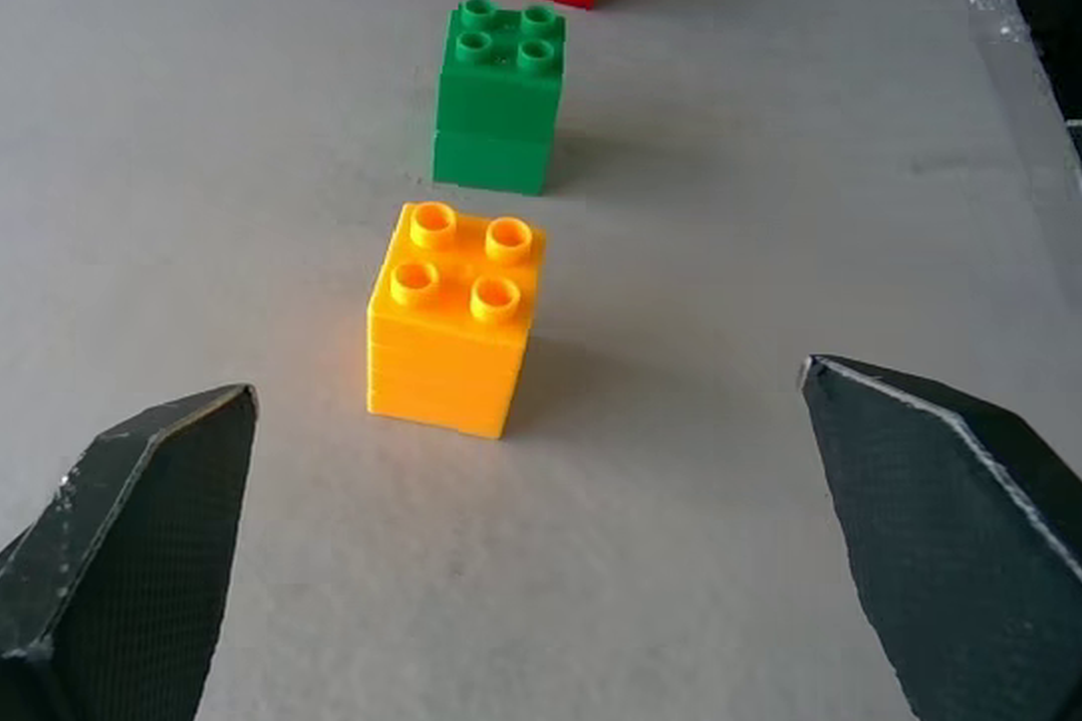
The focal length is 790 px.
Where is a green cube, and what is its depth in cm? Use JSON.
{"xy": [505, 52], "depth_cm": 19.7}
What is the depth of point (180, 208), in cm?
20.4
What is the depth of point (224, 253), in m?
0.20
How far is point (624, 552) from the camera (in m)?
0.16
